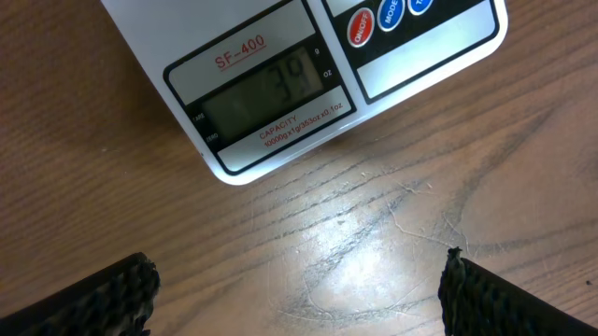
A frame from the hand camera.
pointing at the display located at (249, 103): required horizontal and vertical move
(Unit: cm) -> left by 2.2 cm, then up by 3.9 cm
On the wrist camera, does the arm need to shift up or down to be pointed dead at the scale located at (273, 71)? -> up
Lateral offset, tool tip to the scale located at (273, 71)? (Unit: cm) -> left by 1.1 cm
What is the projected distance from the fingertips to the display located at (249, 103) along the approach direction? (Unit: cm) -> 6.4 cm
